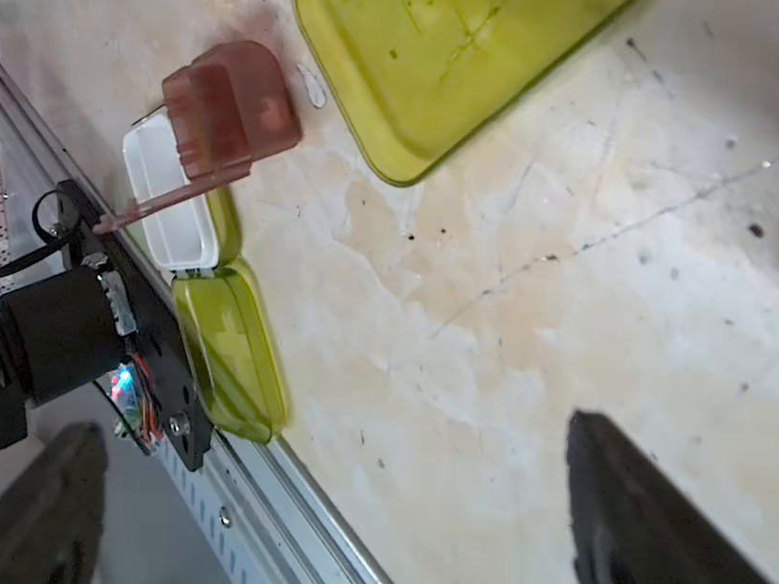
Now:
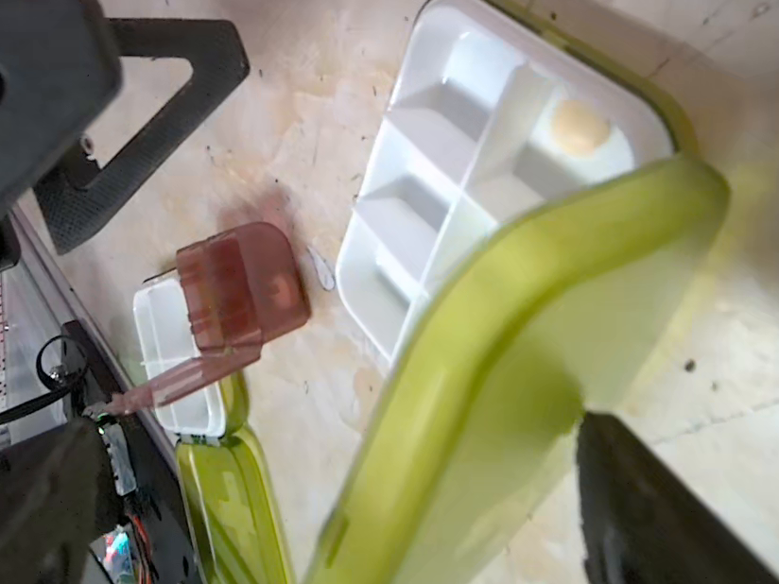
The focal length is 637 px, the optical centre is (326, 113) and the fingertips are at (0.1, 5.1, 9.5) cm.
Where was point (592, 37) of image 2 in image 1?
out of view
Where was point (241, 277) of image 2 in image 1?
[228, 100]
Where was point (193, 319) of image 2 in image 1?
[182, 151]
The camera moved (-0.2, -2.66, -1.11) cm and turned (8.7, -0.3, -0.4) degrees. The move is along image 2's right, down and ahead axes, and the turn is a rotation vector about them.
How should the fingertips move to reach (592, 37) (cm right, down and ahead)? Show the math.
Match in image 1: out of view, so can't triangulate
Estimated depth ≈ 13.6 cm
Right of the camera = (x − centre x) × depth ÷ focal length = (592 − 326) × 13.6 ÷ 637 = 5.7 cm
Down from the camera = (y − centre y) × depth ÷ focal length = (37 − 113) × 13.6 ÷ 637 = -1.6 cm
Offset = (right, down, depth) − fingertips = (5.7, -1.6, 13.6) − (0.1, 5.1, 9.5) = (5.6, -6.7, 4.1) cm
If I closed now, would that point be between the fingertips? no
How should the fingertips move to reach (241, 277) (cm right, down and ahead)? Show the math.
Match in image 1: (228, 100)
Lens distortion: small, but non-square pixels can throw off triangulation
Estimated depth ≈ 22.2 cm
Right of the camera ≈ -3.0 cm
Down from the camera ≈ 5.3 cm
Offset = (right, down, depth) − fingertips = (-3.0, 5.3, 22.2) − (0.1, 5.1, 9.5) = (-3.1, 0.2, 12.7) cm
If I closed now, would that point be between the fingertips? no
